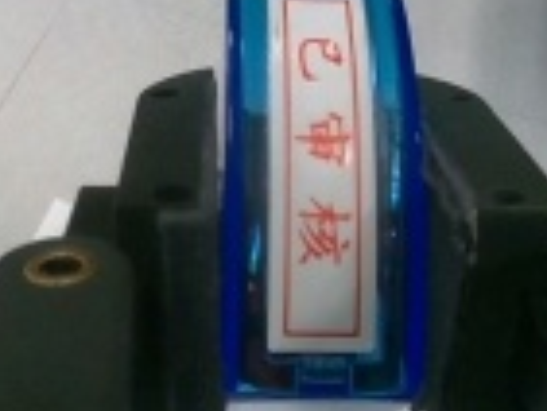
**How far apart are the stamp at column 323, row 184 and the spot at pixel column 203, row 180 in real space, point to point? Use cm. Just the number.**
1.5

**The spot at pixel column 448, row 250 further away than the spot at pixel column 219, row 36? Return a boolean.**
false

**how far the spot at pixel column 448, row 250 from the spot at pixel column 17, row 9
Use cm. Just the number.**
25.8

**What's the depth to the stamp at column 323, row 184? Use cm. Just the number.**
9.6

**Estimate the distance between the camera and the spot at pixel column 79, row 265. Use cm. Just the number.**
7.9

